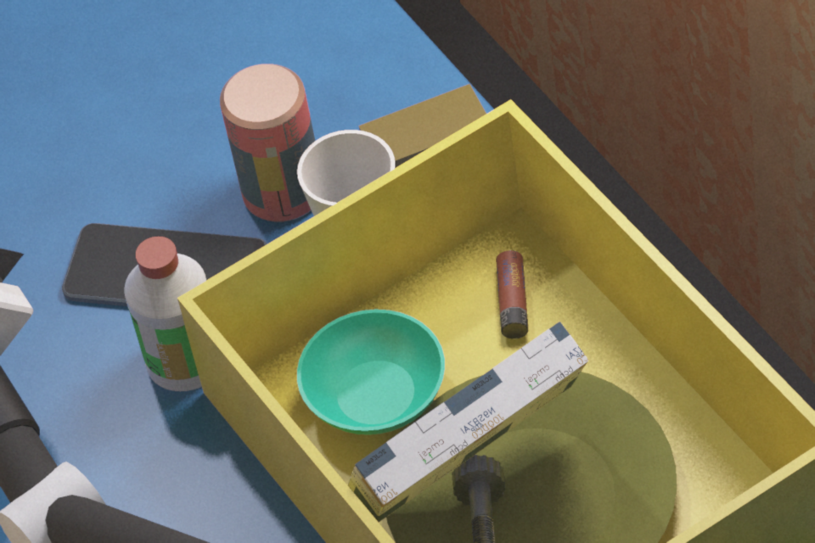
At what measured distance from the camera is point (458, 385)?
2.457m

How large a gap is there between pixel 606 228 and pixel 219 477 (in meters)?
0.343

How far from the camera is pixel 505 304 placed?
249.9cm

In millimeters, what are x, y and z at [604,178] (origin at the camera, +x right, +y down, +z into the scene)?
(202, -95, 3375)

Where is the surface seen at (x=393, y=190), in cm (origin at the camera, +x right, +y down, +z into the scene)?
(-1.1, -6.1, 246.9)

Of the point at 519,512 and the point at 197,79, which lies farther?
the point at 197,79

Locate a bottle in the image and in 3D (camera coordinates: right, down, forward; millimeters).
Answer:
[163,312], at (-181, 30, 2437)

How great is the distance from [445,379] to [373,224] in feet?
0.425

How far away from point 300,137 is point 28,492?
0.419 m

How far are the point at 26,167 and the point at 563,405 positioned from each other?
51.3 cm

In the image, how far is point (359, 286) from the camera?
8.277ft

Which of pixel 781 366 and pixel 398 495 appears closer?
pixel 398 495

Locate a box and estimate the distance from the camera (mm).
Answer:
[467,422], 2300 mm

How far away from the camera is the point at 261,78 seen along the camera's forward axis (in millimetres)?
2534

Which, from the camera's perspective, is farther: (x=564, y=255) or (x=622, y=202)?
(x=622, y=202)

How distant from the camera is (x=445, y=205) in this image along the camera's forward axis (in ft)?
8.267

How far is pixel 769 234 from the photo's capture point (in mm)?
3095

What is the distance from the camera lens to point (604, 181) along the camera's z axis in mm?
3372

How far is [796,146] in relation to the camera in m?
2.929
